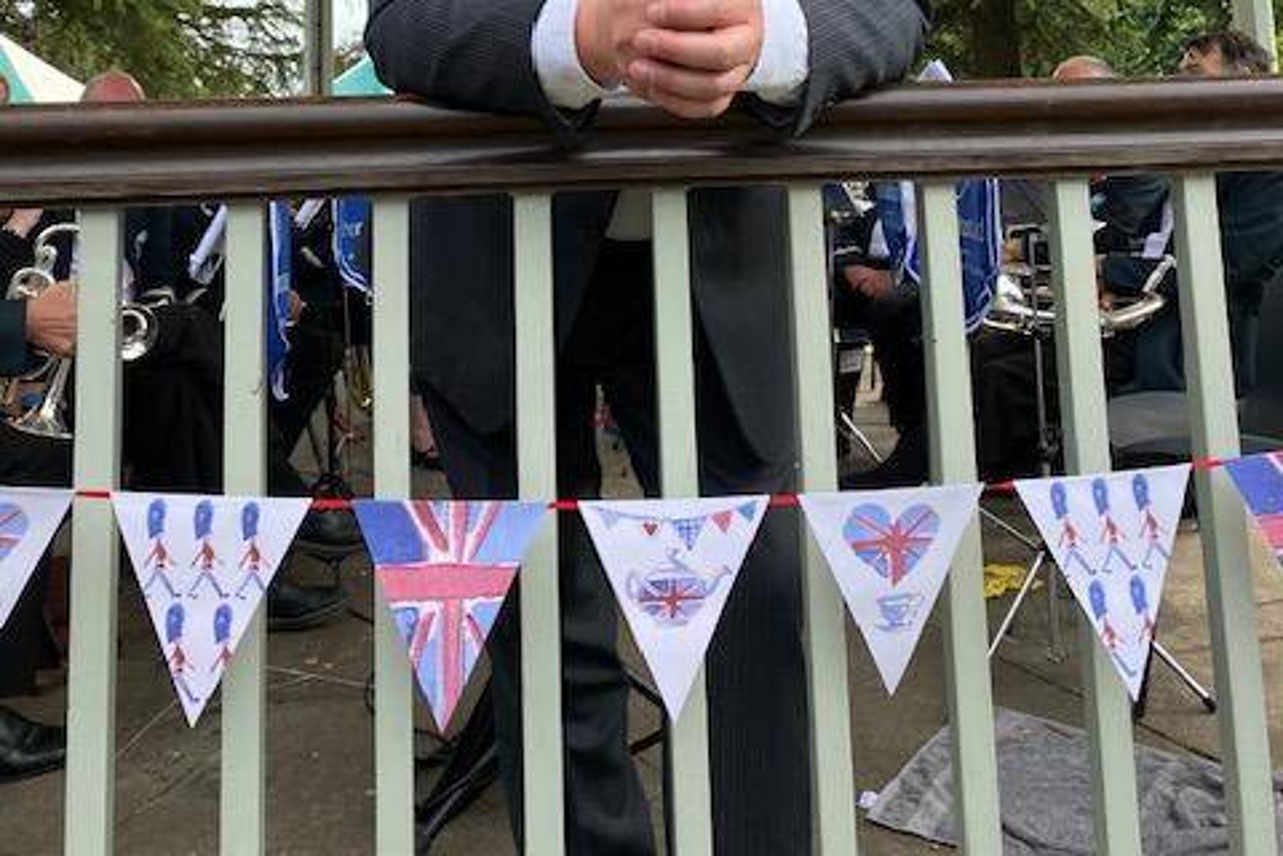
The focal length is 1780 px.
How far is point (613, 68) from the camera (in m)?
2.146
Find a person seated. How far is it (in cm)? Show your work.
Location: (196, 378)
Endpoints: (89, 84), (287, 624)
Span in the image = sqrt((287 - 89)^2 + (624 - 84)^2) = 575 px
Real span: about 119.0 cm
Distance = focal length * real span / span in the image = 1780 * 119.0 / 575 = 368.4 cm
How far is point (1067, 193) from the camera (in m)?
2.308
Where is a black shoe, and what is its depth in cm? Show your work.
Location: (303, 605)
Endpoints: (268, 608), (346, 600)
Span in the image = sqrt((346 - 268)^2 + (608 - 600)^2) = 78 px
Real span: about 16.2 cm
Distance = focal length * real span / span in the image = 1780 * 16.2 / 78 = 369.7 cm
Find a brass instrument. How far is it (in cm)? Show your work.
Location: (1041, 306)
Endpoints: (990, 308), (1166, 300)
Span in the image = sqrt((1166 - 990)^2 + (308 - 300)^2) = 176 px
Real span: about 36.6 cm
Distance = focal length * real span / span in the image = 1780 * 36.6 / 176 = 370.2 cm
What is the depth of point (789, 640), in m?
2.377
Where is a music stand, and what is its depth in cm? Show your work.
Location: (1051, 450)
Endpoints: (1035, 236), (1137, 712)
Span in the image = sqrt((1137 - 1035)^2 + (712 - 236)^2) = 487 px
Real span: about 98.6 cm
Distance = focal length * real span / span in the image = 1780 * 98.6 / 487 = 360.4 cm
